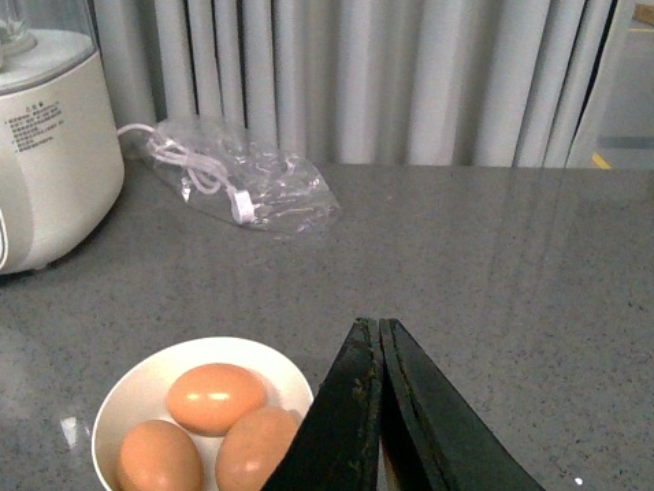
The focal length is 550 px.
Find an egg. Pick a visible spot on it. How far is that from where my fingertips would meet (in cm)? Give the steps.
Where the fingertips would meet: at (362, 334), depth ≈ 10.0 cm
Egg: at (159, 471), depth ≈ 27.6 cm
Ahead = object depth − fingertip depth = 27.6 − 10.0 = 17.6 cm
Right of the fingertips ≈ -9.0 cm
Down from the fingertips ≈ 11.0 cm
Straight-line distance = √(ahead² + right² + down²) = √(17.6² + (-9.0)² + 11.0²) = 22.6 cm
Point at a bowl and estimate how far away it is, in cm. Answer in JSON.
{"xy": [137, 397], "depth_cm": 32.1}
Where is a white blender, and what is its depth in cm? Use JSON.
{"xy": [4, 167], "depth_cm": 40.0}
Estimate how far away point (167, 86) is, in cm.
63.3
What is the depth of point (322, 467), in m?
0.064
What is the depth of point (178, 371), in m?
0.341
